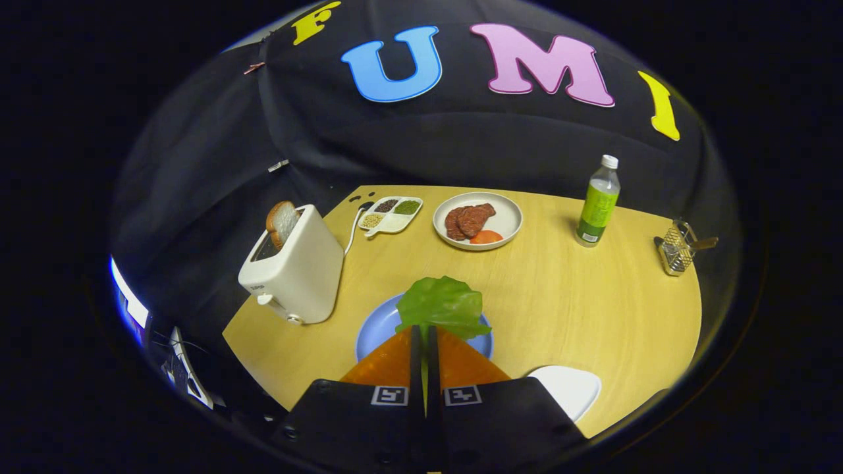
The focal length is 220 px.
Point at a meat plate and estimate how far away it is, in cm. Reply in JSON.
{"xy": [507, 220], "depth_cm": 46.0}
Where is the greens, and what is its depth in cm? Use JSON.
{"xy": [442, 306], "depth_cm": 15.9}
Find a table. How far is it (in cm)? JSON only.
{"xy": [560, 296], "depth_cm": 30.3}
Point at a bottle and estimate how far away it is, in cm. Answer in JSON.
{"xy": [598, 204], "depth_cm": 29.0}
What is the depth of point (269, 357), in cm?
30.1
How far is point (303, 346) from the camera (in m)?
0.32
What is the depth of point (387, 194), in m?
0.67
